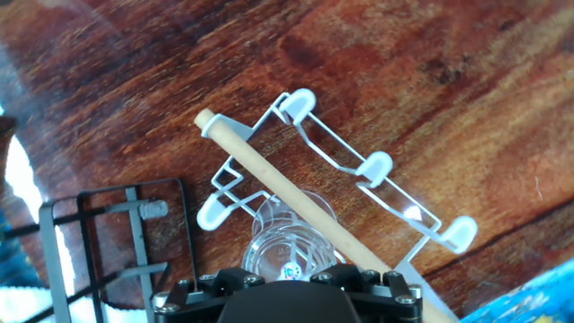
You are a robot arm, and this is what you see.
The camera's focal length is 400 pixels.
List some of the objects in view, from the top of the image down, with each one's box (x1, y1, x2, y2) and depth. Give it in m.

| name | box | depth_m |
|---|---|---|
| white wire rack | [197, 89, 477, 261] | 0.309 |
| wooden dowel | [195, 109, 452, 323] | 0.285 |
| black metal rack | [0, 179, 198, 323] | 0.485 |

